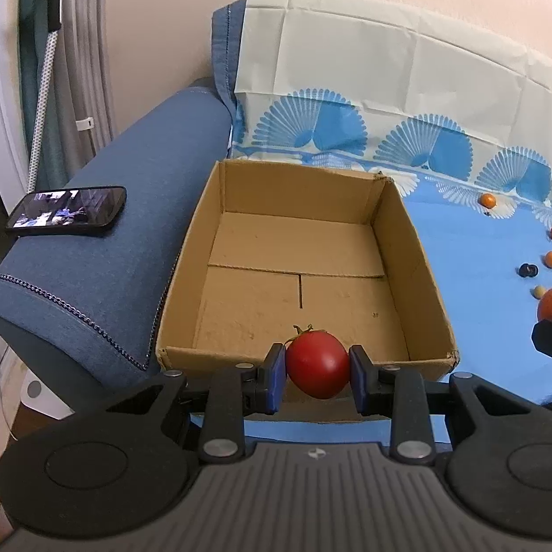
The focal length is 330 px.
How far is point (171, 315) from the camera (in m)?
0.296
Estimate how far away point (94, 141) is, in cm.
70.4
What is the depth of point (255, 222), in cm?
54.4
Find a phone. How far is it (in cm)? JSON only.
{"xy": [67, 210], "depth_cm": 28.9}
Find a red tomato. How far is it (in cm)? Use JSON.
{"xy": [316, 363], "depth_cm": 13.8}
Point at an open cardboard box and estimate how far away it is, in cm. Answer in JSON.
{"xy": [310, 189], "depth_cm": 53.3}
